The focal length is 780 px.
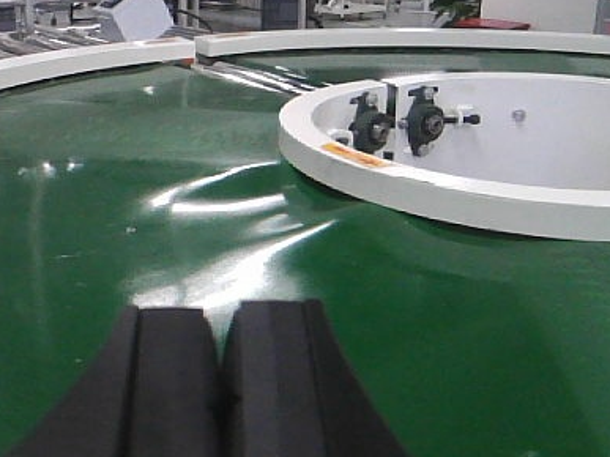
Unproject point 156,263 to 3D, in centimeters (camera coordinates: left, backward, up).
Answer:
(11.1, -58.7, -2.7)

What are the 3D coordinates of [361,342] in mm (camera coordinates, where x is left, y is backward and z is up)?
(-35, -496, -70)

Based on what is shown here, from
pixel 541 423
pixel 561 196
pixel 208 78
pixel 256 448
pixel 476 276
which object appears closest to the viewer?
pixel 256 448

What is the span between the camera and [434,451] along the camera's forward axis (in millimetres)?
403

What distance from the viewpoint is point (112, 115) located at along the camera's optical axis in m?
1.01

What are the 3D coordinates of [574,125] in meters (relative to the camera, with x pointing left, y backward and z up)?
(-0.384, -1.164, 0.151)

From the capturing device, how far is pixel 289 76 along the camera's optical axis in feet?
4.37

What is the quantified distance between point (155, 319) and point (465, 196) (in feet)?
1.89

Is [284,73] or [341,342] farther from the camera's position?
[284,73]

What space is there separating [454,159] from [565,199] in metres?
0.52

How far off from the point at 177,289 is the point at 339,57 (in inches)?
41.96

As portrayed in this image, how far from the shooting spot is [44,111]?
1.02 metres

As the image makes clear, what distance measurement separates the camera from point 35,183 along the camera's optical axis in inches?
29.39

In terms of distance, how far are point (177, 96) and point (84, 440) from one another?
1.09 m

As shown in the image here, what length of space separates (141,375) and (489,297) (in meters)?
0.49

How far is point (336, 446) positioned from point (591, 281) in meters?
0.54

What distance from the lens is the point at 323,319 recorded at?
121 mm

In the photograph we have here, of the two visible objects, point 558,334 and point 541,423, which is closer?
point 541,423

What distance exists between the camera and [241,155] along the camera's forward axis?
86.6cm

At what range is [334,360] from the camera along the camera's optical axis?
110 millimetres

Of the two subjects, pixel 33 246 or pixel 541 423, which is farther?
pixel 33 246

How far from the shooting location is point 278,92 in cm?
119.2

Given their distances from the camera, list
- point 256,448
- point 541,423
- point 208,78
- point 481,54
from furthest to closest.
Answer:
1. point 481,54
2. point 208,78
3. point 541,423
4. point 256,448
